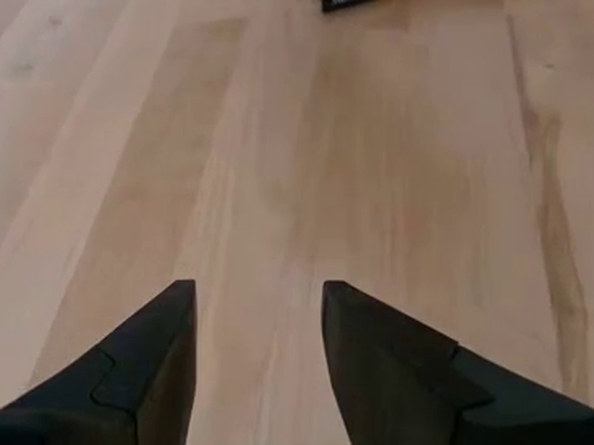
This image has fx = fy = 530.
[request] what is distance of the spot at (83, 38) to the camera
(Unit: cm) No need to be exact.
[reply] ~33 cm.
[request] Quick one: depth of the spot at (280, 31), in cm? No need to be exact.
[reply] ~30 cm.
[request] From where this photo was taken, how far away is the spot at (475, 62), in cm? No need to be exact.
[reply] ~27 cm.
[request] how much further is the spot at (232, 216) than the spot at (352, 295) from the cam
(Unit: cm) No need to be exact.
[reply] ~13 cm.
[request] depth from camera for the spot at (318, 377)
(Unit: cm) No need to be exact.
[reply] ~18 cm.
[request] Tell me how far into the scene the spot at (552, 131) sits, measured from the camera. (Unit: cm) No need to be exact.
[reply] ~23 cm.
